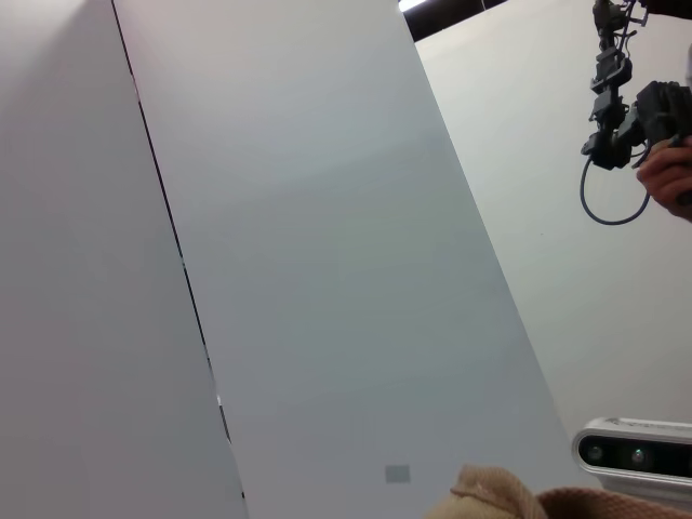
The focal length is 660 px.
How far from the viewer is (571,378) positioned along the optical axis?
250.7cm

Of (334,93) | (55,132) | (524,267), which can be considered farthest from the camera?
(524,267)

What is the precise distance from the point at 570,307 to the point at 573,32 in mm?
1258

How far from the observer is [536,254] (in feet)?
8.97

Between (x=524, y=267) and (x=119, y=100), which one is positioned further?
(x=524, y=267)

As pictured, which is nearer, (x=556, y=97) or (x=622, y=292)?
(x=622, y=292)

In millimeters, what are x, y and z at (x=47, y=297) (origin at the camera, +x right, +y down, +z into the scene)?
(-298, 36, 678)

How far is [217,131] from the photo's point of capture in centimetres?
94.7

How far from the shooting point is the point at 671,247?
8.026 ft

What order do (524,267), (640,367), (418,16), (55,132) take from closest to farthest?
(55,132), (640,367), (524,267), (418,16)

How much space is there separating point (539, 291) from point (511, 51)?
1149 mm

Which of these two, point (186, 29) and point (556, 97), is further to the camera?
point (556, 97)

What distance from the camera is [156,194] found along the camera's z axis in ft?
3.10

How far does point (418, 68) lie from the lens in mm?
866

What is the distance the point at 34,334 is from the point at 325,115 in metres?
0.46

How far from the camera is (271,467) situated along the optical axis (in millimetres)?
862

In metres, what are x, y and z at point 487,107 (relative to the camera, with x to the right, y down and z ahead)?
(0.679, -0.711, 3.030)

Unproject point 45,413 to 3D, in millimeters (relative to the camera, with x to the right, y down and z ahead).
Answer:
(-274, 142, 622)

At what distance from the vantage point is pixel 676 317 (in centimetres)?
239.2

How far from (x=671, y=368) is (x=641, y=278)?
1.110 ft

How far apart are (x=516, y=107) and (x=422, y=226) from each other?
233.1 centimetres

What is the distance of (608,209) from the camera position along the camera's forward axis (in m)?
2.58

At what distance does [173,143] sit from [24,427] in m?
0.49
